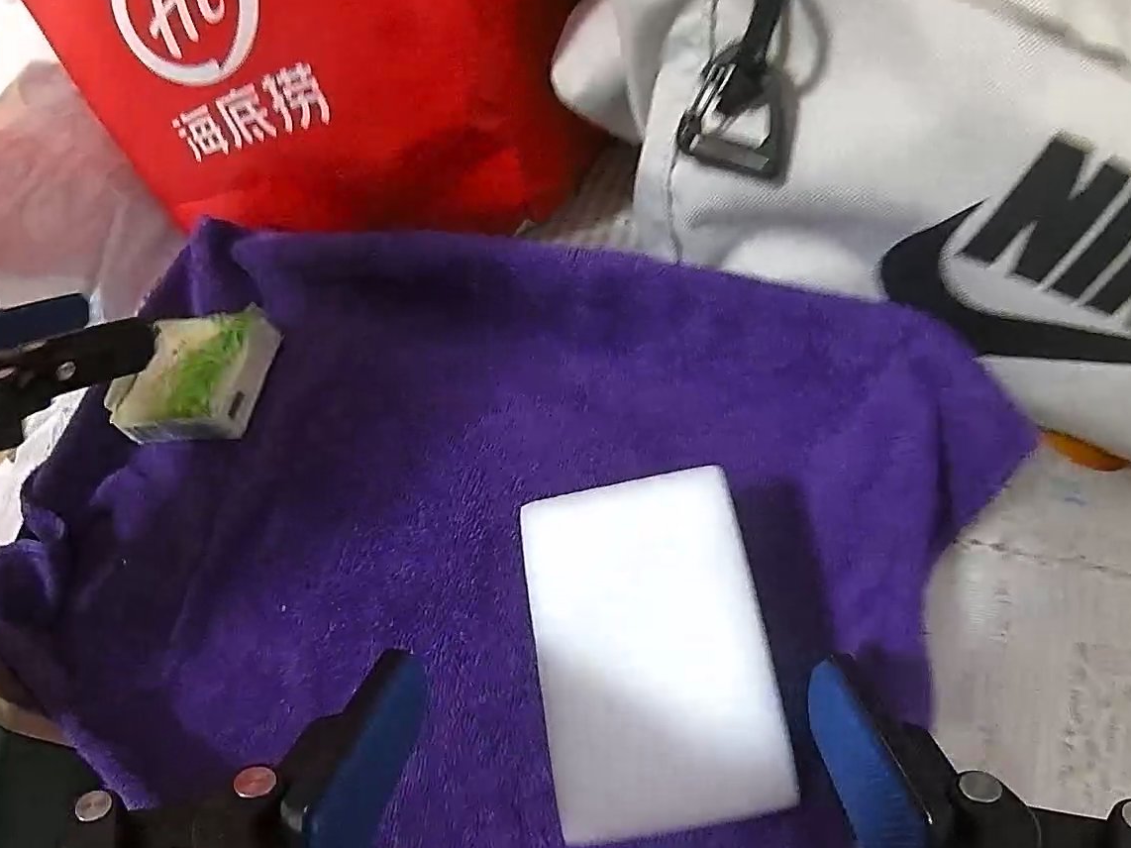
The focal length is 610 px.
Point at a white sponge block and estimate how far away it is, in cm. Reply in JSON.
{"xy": [656, 648], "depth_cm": 12.7}
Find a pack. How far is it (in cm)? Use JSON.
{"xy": [200, 376], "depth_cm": 19.8}
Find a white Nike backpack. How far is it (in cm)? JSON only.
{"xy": [1050, 154], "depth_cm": 10.0}
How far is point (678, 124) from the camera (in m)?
0.149
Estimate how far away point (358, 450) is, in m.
0.199
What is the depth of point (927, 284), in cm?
14.2
